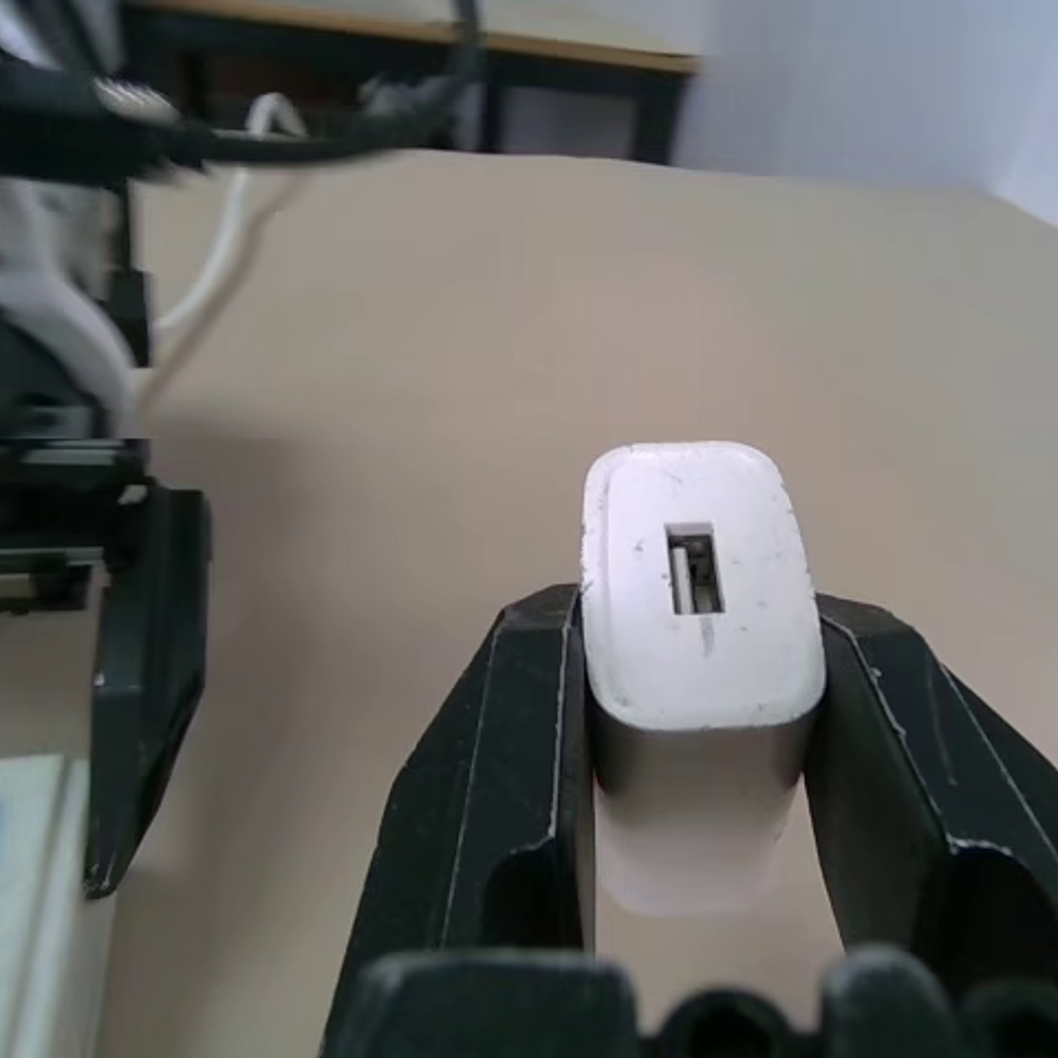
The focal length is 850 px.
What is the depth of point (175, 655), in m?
0.143
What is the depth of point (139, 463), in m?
0.147
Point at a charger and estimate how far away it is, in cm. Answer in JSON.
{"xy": [699, 638], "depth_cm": 7.8}
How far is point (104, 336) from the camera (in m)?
0.159
